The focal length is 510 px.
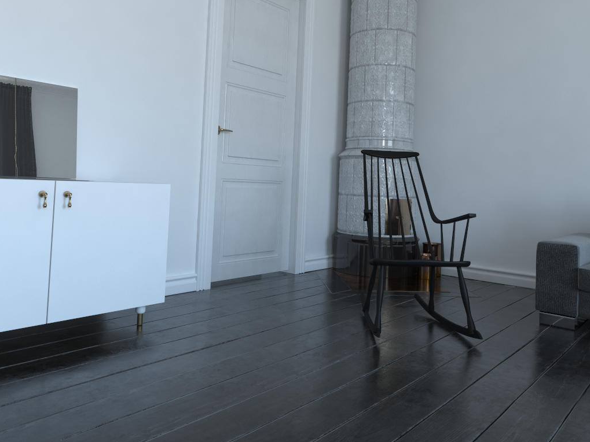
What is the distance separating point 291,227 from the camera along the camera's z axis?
172 inches

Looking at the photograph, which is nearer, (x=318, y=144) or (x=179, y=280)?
(x=179, y=280)

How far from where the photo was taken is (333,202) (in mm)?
4745

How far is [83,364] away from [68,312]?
29 cm

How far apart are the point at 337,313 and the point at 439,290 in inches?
45.8

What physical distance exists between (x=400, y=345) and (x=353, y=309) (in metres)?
0.68

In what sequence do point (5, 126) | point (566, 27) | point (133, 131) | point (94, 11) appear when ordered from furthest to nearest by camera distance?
point (566, 27)
point (133, 131)
point (94, 11)
point (5, 126)

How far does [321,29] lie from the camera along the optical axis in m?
4.41

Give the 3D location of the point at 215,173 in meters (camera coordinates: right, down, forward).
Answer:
(-0.56, -0.34, 3.57)

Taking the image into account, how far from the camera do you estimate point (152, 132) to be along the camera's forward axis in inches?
125

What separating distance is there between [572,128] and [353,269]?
81.5 inches

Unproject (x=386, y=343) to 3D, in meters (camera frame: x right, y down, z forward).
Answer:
(0.45, 0.59, 2.58)

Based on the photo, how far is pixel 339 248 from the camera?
14.9 feet

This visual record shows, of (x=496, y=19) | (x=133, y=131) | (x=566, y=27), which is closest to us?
(x=133, y=131)

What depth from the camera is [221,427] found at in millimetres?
1660

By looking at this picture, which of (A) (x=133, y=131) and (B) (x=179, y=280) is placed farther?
(B) (x=179, y=280)

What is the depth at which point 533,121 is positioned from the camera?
4077 millimetres

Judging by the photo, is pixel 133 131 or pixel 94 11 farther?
pixel 133 131

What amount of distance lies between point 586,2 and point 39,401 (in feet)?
14.2

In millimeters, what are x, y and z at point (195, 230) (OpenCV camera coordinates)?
(-682, 63, 3526)

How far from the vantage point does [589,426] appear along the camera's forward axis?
5.83 ft

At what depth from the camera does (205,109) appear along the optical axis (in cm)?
346

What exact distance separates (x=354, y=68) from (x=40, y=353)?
334cm
